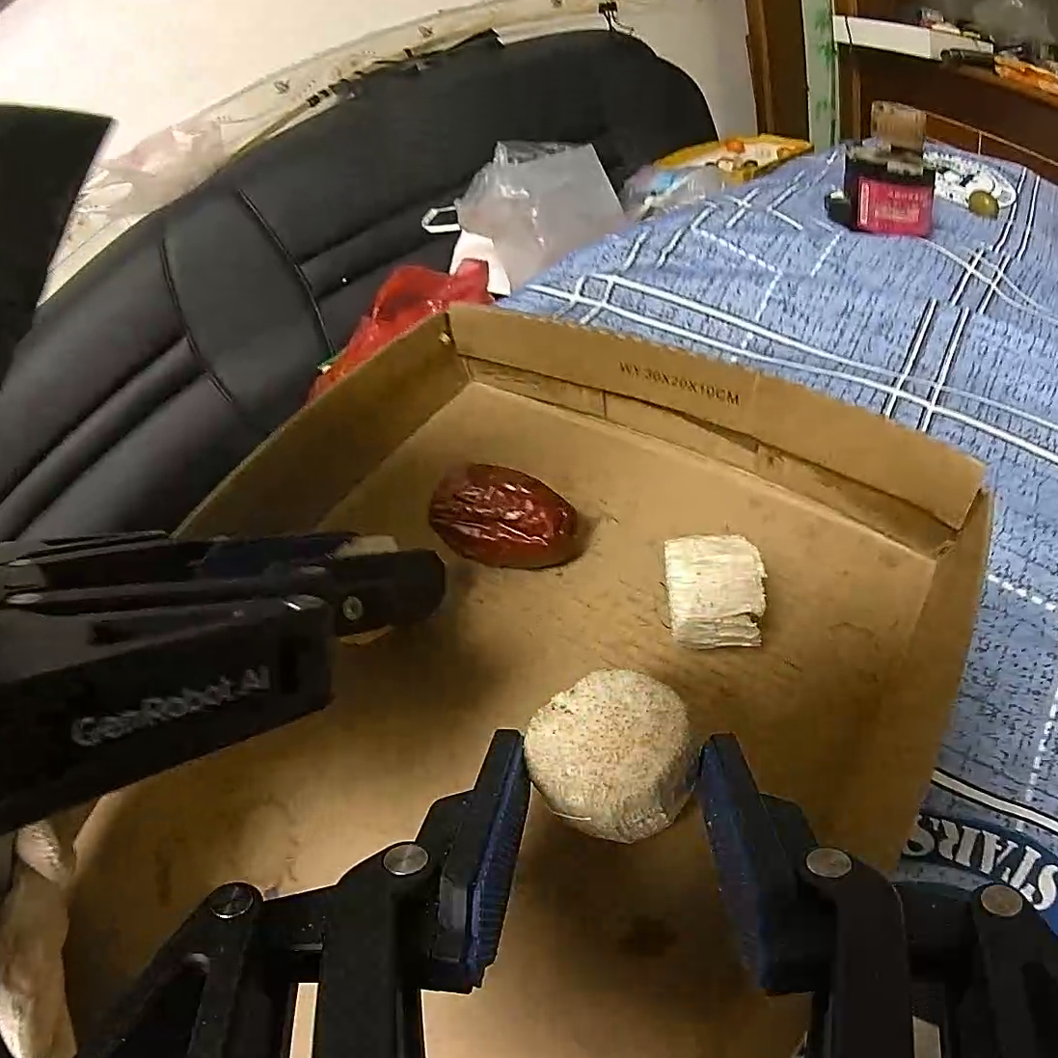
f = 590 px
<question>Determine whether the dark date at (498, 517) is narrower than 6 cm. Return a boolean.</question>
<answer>True</answer>
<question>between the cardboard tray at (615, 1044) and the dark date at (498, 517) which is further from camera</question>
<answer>The farther one is the dark date.</answer>
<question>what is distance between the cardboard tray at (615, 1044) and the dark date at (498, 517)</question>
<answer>139 mm or so.</answer>
